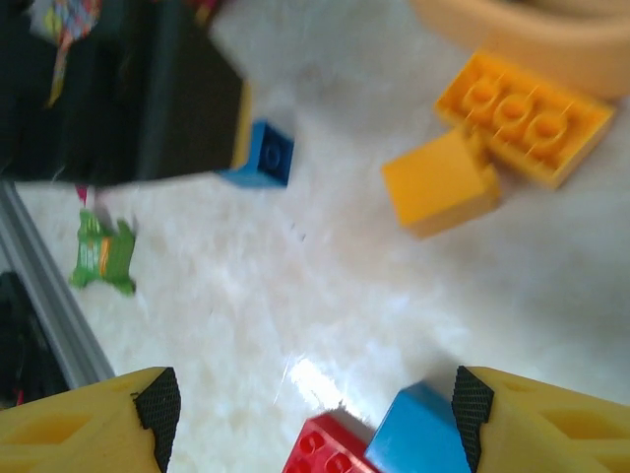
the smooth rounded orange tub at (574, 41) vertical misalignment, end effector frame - Up by 7.6 cm
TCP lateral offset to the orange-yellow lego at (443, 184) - Right by 5.4 cm
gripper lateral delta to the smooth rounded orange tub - Right by 7.9 cm
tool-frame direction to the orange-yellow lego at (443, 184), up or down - Up
